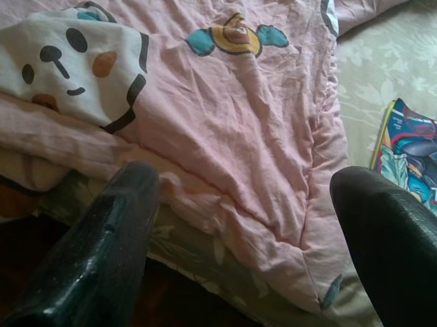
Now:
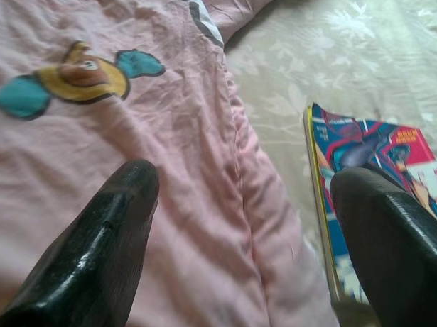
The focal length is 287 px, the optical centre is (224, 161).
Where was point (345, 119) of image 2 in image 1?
[425, 119]
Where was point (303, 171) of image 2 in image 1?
[368, 145]
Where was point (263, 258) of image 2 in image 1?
[314, 181]
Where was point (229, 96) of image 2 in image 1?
[328, 73]
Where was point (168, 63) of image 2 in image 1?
[292, 40]
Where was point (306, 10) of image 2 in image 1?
[435, 17]
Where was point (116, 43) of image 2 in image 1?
[259, 19]
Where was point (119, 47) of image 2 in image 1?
[261, 22]
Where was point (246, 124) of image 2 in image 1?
[334, 96]
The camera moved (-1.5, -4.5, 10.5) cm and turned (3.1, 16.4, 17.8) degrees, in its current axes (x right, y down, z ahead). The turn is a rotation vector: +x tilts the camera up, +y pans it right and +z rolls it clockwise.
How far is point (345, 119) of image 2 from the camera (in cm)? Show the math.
Match in image 1: (425, 119)
Lens distortion: small
Corrected for the turn = (425, 119) rotated by (-3.1, -16.4, -17.8) degrees = (304, 99)
Shift in x = 304 - 345 = -41 px
Pixels from centre = 304 - 224 = 80 px
Depth = (focal length · move right - pixels from centre · move ahead) / shift = (287 · (-1.5) - 80 · 10.5) / (-41) = (-430.5 - 840) / (-41) = -1270.5 / (-41) = 31.0 cm
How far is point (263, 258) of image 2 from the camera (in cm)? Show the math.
Match in image 1: (314, 181)
Lens distortion: small
Corrected for the turn = (314, 181) rotated by (-3.1, -16.4, -17.8) degrees = (234, 180)
Shift in y = 180 - 258 = -78 px
Pixels from centre = 180 - 161 = 19 px
Depth = (focal length · move down - pixels from centre · move ahead) / shift = (287 · (-4.5) - 19 · 10.5) / (-78) = (-1291.5 - 199.5) / (-78) = -1491 / (-78) = 19.1 cm
